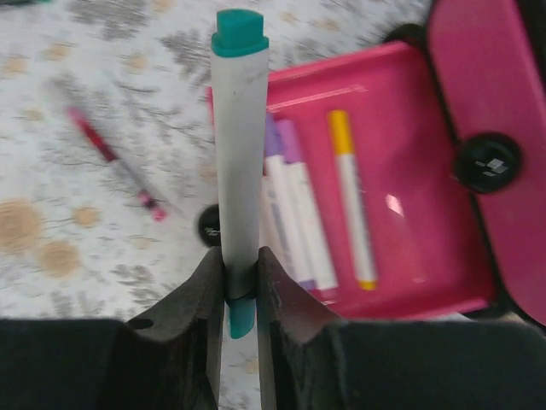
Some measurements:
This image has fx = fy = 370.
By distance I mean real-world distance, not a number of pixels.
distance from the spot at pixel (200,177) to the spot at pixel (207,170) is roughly 0.3 in
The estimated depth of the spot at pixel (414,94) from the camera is 10.4 in.
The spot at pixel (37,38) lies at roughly 11.0 in from the camera.
